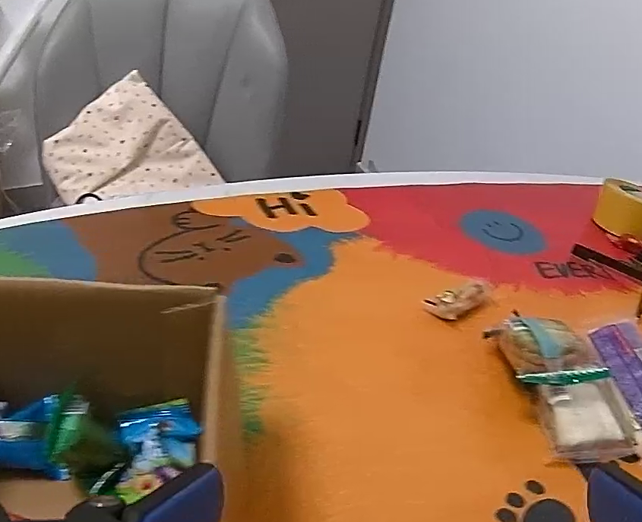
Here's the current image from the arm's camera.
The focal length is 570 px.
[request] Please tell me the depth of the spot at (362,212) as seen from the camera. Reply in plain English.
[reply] It's 56.9 centimetres away.
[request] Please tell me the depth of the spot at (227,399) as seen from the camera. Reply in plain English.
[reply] It's 23.9 centimetres away.
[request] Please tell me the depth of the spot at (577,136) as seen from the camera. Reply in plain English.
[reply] It's 120.1 centimetres away.
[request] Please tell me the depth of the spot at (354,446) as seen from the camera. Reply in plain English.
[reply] It's 32.1 centimetres away.
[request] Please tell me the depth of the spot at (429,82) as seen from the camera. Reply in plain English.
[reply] It's 178.5 centimetres away.
